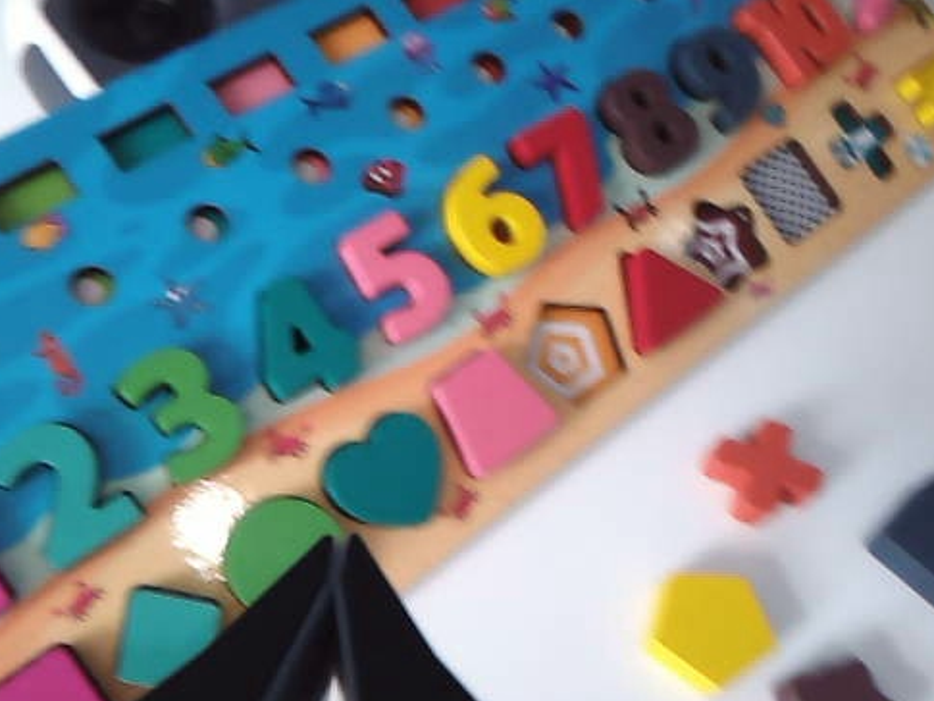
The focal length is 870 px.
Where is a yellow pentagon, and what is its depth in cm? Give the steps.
Pixel: (709, 632)
Opposite edges: (660, 661), (752, 589)
Span in pixels = √((752 - 660)² + (661 - 589)²) = 117 px
Actual span ≈ 3.3 cm
Distance from the camera = focal length × actual span / span in pixels = 870 × 3.3 / 117 = 24.5 cm
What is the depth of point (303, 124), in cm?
26.7
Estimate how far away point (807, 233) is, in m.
0.30
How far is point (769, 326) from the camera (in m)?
0.29
